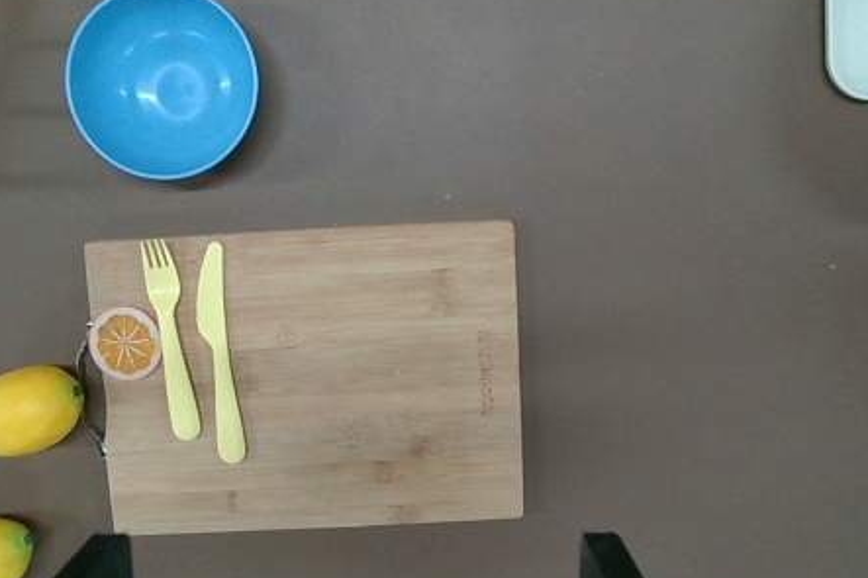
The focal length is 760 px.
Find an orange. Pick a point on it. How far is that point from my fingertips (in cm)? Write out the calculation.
Where the fingertips would meet: pixel (358, 550), depth ≈ 16.4 cm
Orange: pixel (122, 332), depth ≈ 58.0 cm
Forward = object depth - fingertip depth = 58.0 - 16.4 = 41.6 cm
Right of the fingertips ≈ -20.6 cm
Down from the fingertips ≈ -1.0 cm
Distance = sqrt(forward^2 + right^2 + down^2) = sqrt(41.6^2 + (-20.6)^2 + (-1.0)^2) = 46.4 cm
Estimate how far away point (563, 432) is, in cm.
60.4
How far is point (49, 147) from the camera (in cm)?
58.1
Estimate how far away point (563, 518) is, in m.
0.61
